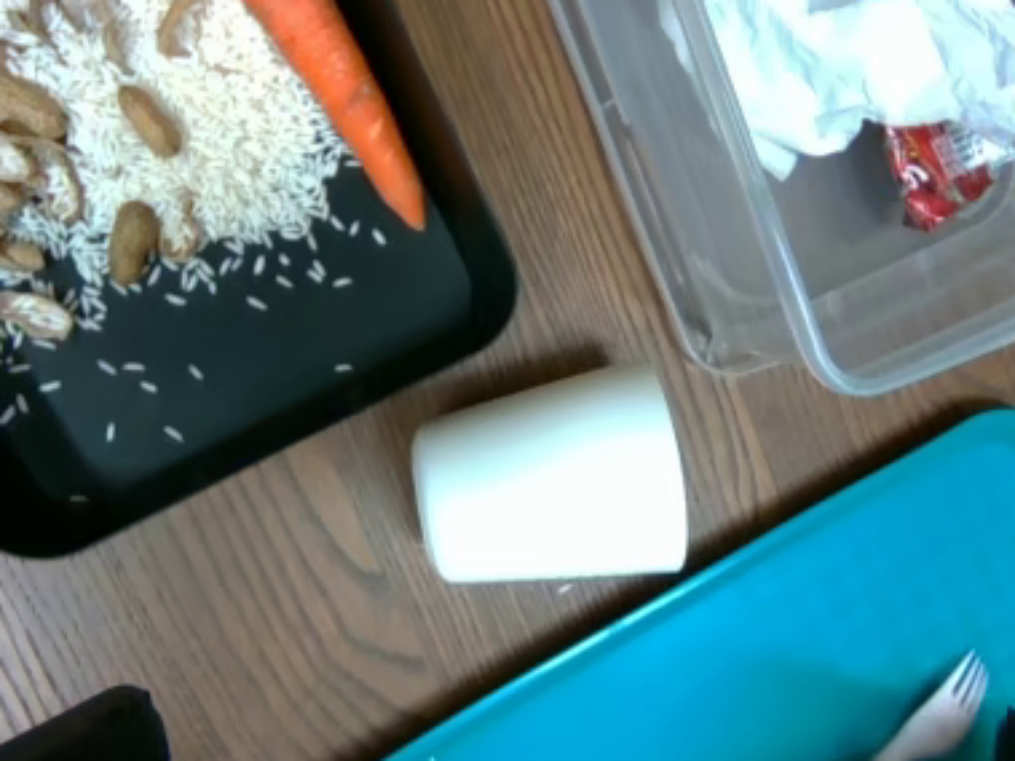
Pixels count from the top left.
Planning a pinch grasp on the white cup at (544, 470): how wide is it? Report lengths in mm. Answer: ~86mm.
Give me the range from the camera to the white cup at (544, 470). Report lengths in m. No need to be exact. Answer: ~0.28m.
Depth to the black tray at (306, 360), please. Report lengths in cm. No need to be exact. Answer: ~32cm.
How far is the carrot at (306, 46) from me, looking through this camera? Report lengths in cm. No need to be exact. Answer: ~28cm.
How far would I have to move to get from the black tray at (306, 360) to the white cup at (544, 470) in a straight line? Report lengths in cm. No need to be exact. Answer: ~10cm.
